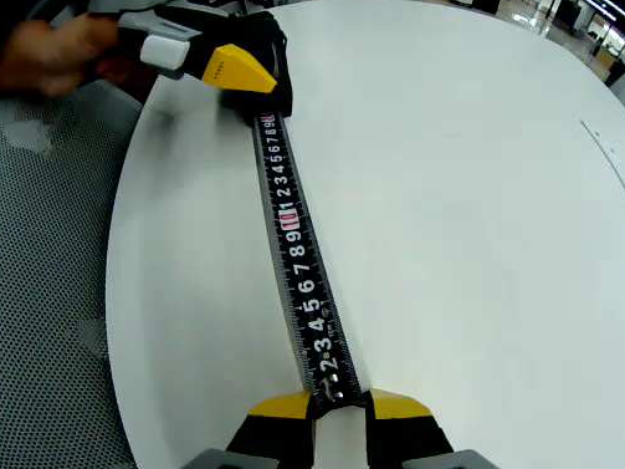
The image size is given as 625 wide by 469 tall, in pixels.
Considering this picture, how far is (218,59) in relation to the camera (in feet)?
0.450

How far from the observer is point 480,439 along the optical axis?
9.2 centimetres

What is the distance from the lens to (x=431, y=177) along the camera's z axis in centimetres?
16.8

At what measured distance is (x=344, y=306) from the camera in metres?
0.136

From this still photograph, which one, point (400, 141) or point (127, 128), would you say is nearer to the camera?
point (400, 141)

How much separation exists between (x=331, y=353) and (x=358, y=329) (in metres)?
0.023

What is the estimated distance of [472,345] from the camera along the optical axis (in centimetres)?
11.8

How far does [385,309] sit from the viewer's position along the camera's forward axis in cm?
13.3

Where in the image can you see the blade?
[300,279]

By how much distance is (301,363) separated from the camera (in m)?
0.121

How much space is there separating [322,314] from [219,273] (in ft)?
0.227

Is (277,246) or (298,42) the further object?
(298,42)

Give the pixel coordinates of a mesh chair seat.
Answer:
(26, 336)

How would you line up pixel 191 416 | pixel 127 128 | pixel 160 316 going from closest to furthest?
pixel 191 416
pixel 160 316
pixel 127 128

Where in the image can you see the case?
(266, 34)

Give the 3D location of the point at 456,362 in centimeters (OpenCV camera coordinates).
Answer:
(7.8, 6.8, 11.6)

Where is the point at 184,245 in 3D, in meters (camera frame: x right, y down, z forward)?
(-0.086, 0.005, 0.163)

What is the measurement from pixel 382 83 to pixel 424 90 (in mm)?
42

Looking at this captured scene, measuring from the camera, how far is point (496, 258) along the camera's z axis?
139 mm

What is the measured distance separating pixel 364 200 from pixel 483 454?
17.7 centimetres
